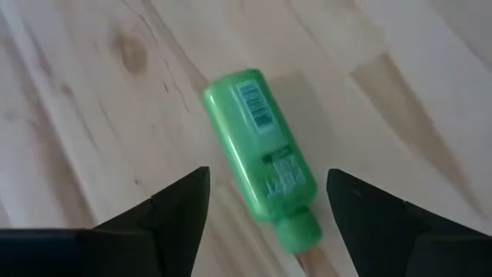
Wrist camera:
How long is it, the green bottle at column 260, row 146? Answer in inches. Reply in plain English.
About 3.8 in, I think.
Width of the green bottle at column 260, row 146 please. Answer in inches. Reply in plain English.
1.4 in or so.
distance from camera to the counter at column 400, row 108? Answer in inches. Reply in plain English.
It's roughly 6.2 in from the lens.
